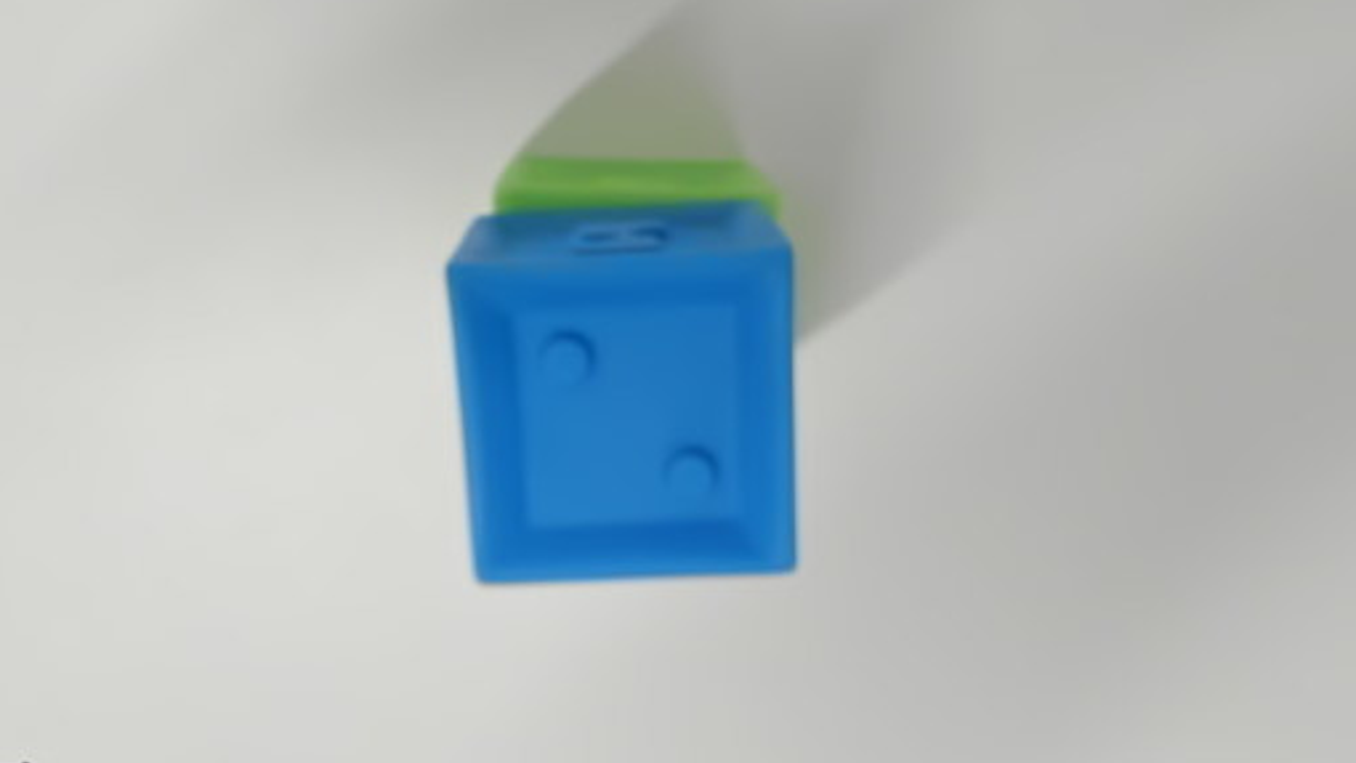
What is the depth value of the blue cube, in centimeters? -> around 21.1 centimeters
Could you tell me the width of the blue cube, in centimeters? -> around 5.2 centimeters
